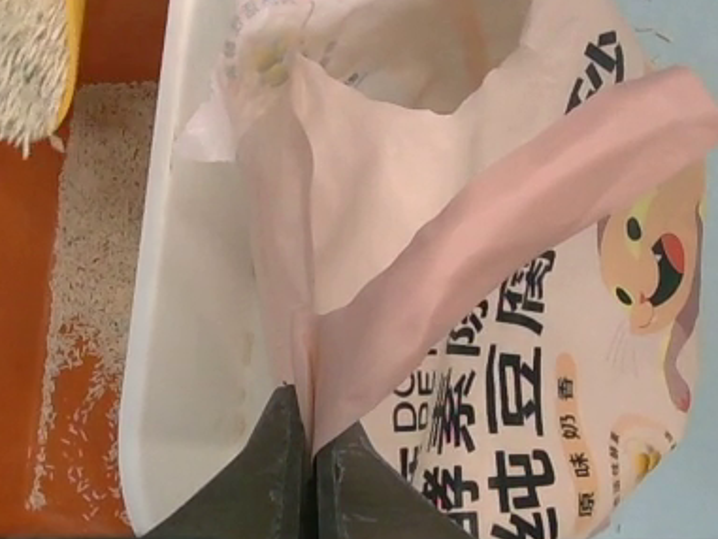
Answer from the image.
Identify whichever of pixel x=453, y=247 and pixel x=32, y=398 lies farther from the camera.
Answer:
Pixel x=32, y=398.
Give the depth of pixel x=183, y=181 relative to the camera. [cm]
Answer:
28.7 centimetres.
Could you work out the distance between pixel x=453, y=247 and pixel x=93, y=146, in cm?
Answer:
45.1 centimetres.
Estimate how far from the lens pixel x=93, y=146 is. [cm]
Answer:
50.6 centimetres.
Camera-to-pixel x=36, y=317 range, in cm?
Answer:
50.5 centimetres.
Estimate the real-world distance between pixel x=155, y=319 and pixel x=117, y=323. [cm]
Answer:
22.0 centimetres.
How far is pixel x=117, y=323 from where the picture was taken, in cm?
Answer:
48.3 centimetres.
Need depth of pixel x=155, y=319 from the camera. [cm]
Answer:
28.0 centimetres.
